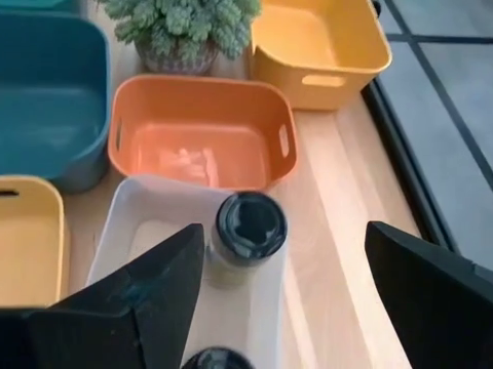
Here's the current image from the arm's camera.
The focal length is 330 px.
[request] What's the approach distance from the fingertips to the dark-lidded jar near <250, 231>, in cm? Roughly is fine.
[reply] The dark-lidded jar near <250, 231>: 8cm.
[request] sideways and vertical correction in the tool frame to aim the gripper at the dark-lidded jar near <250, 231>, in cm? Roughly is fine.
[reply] Go 1cm to the left and 4cm down.
